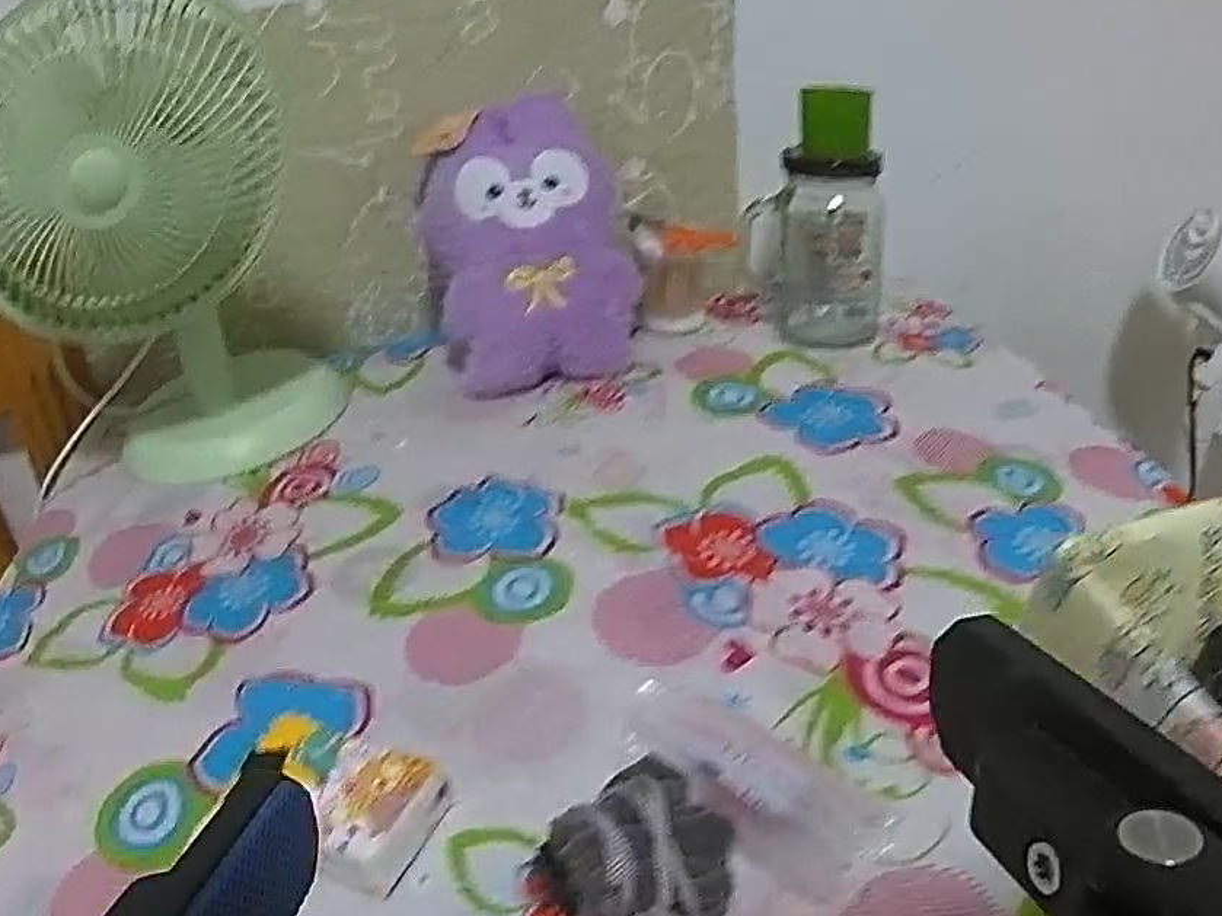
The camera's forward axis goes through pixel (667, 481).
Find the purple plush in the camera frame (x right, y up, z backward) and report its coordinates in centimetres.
(-10.5, 18.8, -56.6)
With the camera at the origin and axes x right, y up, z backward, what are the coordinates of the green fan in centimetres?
(-29.0, 19.7, -35.5)
